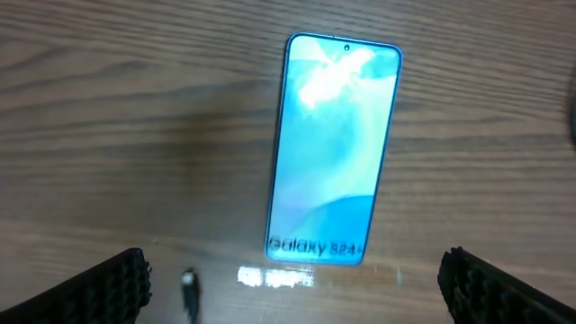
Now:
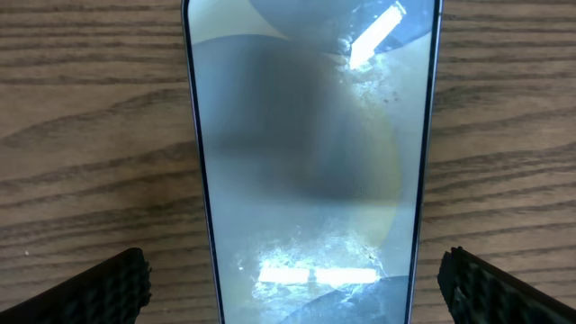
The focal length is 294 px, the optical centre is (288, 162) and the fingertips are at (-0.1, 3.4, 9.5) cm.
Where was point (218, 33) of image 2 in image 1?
[301, 57]
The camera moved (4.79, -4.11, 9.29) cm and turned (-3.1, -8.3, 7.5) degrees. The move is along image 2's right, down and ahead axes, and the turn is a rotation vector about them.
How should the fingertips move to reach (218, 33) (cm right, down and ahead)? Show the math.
Same point in image 1: (301, 57)
Lens distortion: small
Without the rotation = (301, 57) rotated by (3.1, 8.3, -7.5) degrees = (329, 33)
Disparity in x = 329 - 218 = 111 px
Pixels from centre = 329 - 288 = 41 px
Depth = (focal length × move right - pixels from centre × move ahead) / disparity = (294 × 4.79 - 41 × 9.29) / 111 = (1408.26 - 380.89) / 111 = 1027.37 / 111 = 9.3 cm
Right of the camera = (x - centre x) × depth / focal length = (218 - 288) × 9.3 / 294 = -2.2 cm
Down from the camera = (y - centre y) × depth / focal length = (33 - 162) × 9.3 / 294 = -4.1 cm
From the fingertips = (right, down, depth) - fingertips = (-2.2, -4.1, 9.3) - (-0.1, 3.4, 9.5) = (-2.1, -7.5, -0.2) cm
If I closed now, would that point be between the fingertips? no
